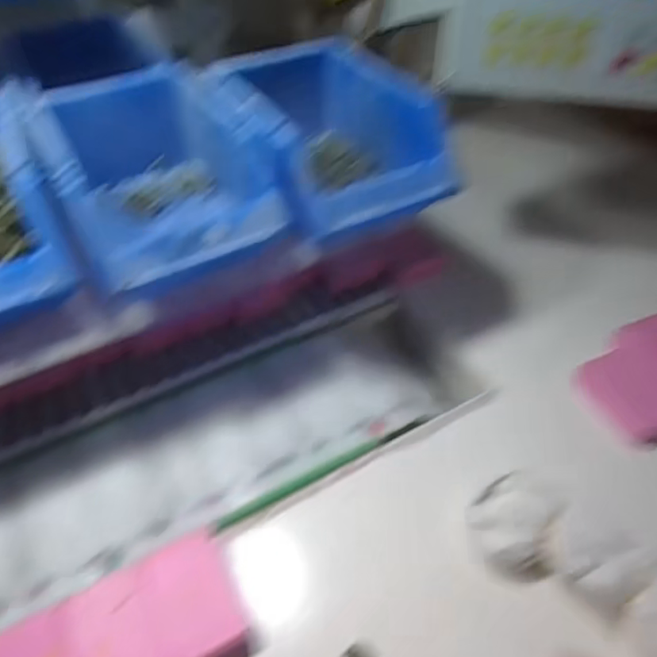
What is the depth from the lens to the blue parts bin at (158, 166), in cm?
38.5
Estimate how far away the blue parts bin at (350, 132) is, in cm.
42.1
